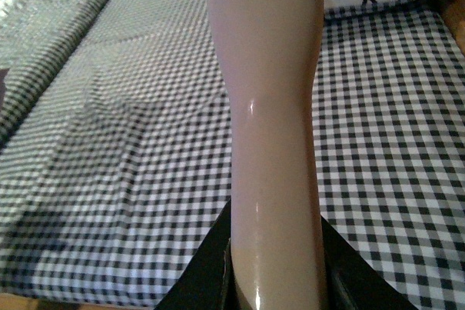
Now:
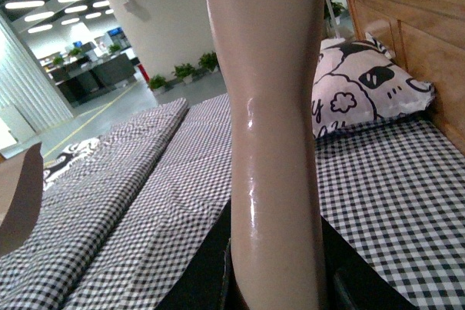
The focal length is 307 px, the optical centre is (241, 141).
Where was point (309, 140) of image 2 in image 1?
on the gripper
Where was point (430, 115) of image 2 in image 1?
[443, 5]
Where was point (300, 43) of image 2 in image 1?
moved
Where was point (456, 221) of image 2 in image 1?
[442, 173]
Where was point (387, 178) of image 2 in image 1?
[363, 95]
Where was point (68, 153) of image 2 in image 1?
out of view
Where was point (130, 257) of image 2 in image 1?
[29, 168]
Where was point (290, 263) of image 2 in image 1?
moved
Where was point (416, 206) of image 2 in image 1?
[392, 142]
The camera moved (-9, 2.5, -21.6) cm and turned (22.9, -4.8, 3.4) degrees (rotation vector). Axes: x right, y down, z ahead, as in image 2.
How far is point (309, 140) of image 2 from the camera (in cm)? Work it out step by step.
In image 1: it moves with the camera, so can't triangulate
Depth by eye ≈ 8.1 cm
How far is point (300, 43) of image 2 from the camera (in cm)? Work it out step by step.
In image 1: it moved, so can't triangulate
Depth by eye ≈ 8.8 cm
